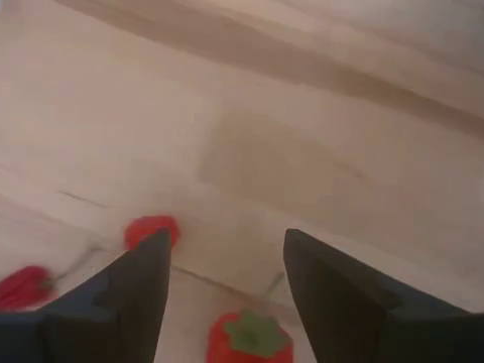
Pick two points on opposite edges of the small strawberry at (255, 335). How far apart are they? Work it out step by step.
Physical size: about 4.1 cm
Edge pixels: (209, 335), (288, 335)
Size in the image = 288 - 209 = 79 px
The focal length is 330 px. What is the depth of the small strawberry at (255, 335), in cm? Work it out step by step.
Depth = focal length * physical size / size in the image = 330 * 4.1 / 79 = 17.1 cm
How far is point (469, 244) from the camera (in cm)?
17.9
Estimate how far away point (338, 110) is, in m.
0.186
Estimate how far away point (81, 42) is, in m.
0.184
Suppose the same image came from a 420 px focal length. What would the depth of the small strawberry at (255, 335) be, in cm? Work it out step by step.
Depth = focal length * physical size / size in the image = 420 * 4.1 / 79 = 21.8 cm
